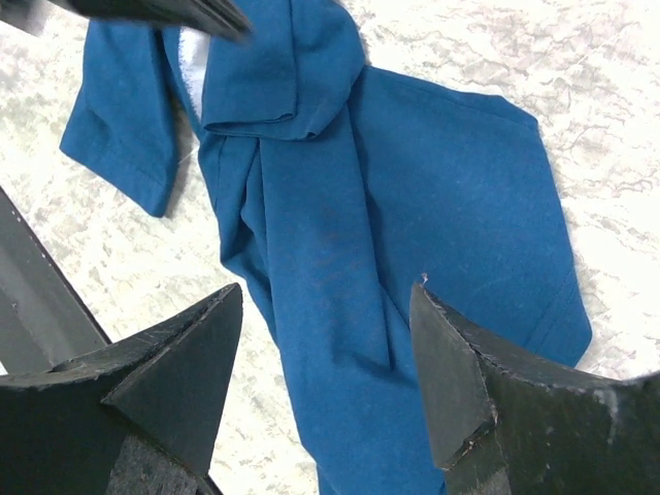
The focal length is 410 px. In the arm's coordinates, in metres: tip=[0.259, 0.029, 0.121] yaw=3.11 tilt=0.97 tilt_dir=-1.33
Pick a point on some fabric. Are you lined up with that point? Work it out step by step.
Fabric: at (361, 180)
Spot straight below the gripper: (394, 282)
Offset right in the image ≈ -0.019 m
Offset up in the image ≈ 0.062 m
Image right, in the arm's axes = (cos(yaw), sin(yaw)) = (cos(3.11), sin(3.11)) = (-1.000, 0.032)
Image up, in the arm's axes = (-sin(yaw), cos(yaw)) = (-0.032, -1.000)
Move = offset right × image right + offset up × image up = -0.019 × (-1.000, 0.032) + 0.062 × (-0.032, -1.000) = (0.017, -0.063) m
Target = tip + move = (0.259, 0.029) + (0.017, -0.063) = (0.276, -0.034) m
Distance to move = √(0.017² + (-0.063)²) = 0.065 m
Lined up (within 0.02 m)? 0.065 ≥ 0.02, so no
